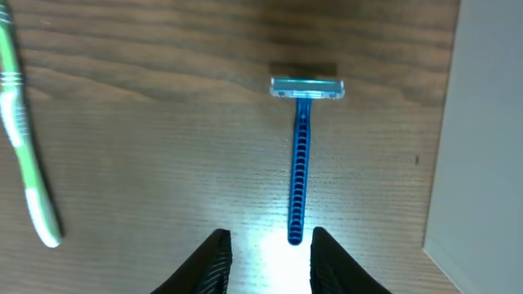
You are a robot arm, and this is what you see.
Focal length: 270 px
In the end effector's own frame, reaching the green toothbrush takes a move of 16.9 centimetres to the left, 2.5 centimetres up and 10.3 centimetres forward.
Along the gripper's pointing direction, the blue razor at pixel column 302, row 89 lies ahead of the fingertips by 8.2 centimetres.
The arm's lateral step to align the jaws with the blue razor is 2.3 centimetres to the right.
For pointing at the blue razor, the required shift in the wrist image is up.
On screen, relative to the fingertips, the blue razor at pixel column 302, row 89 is higher.
